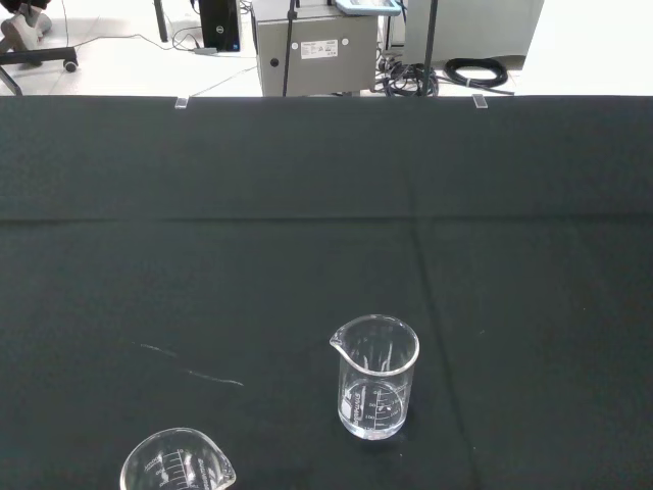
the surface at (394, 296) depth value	70.1 centimeters
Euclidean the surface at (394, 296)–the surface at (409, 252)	8.0 centimeters
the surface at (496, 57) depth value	274.7 centimeters
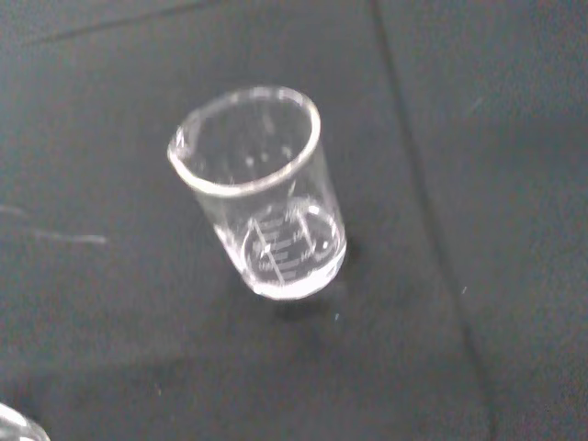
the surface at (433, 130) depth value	36.4 centimeters
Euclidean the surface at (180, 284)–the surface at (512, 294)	18.1 centimeters
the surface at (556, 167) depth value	32.6 centimeters
